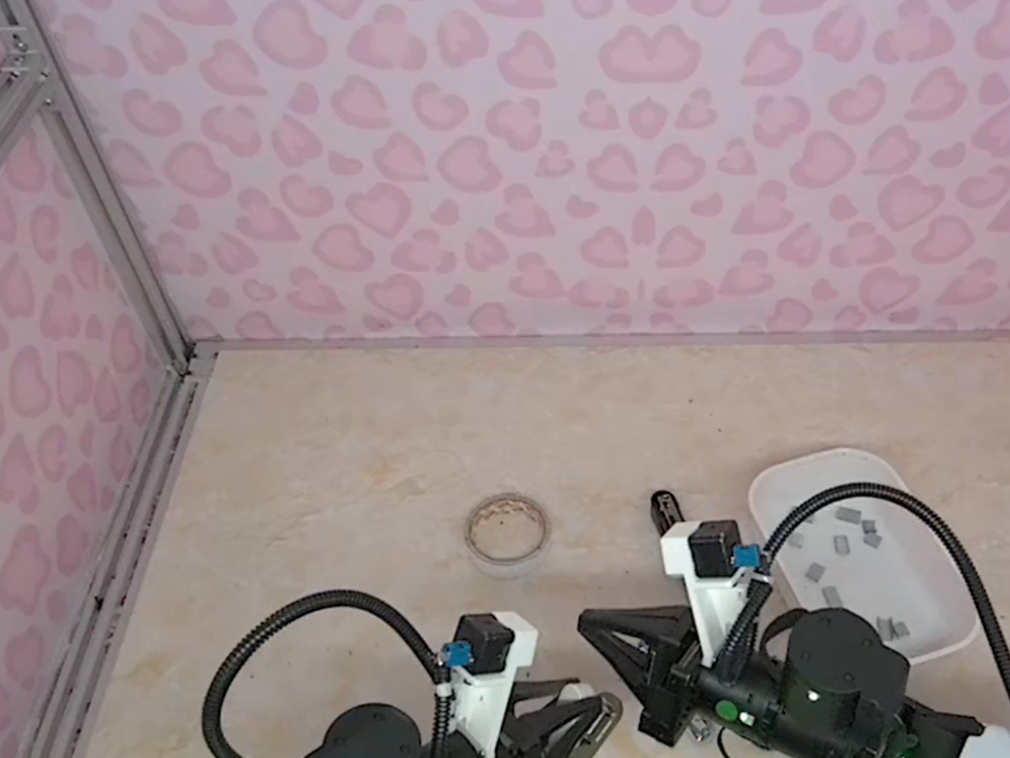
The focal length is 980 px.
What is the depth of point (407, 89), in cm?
101.1
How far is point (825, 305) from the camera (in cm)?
123.6
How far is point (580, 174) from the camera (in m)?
1.089
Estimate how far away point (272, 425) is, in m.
1.168
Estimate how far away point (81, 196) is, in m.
1.060
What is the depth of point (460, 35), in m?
0.967
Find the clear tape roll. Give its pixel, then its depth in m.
(508, 528), 1.055 m
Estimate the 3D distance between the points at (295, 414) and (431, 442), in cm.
17.6
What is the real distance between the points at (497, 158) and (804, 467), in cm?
47.2
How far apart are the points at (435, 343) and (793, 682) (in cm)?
78.9
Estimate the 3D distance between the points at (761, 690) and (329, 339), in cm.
82.1
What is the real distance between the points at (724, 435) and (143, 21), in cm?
74.1
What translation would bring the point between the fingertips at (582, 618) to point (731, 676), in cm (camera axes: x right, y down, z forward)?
9.7, 1.9, -9.1
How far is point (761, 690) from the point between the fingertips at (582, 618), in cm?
14.5
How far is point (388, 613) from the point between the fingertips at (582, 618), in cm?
17.2
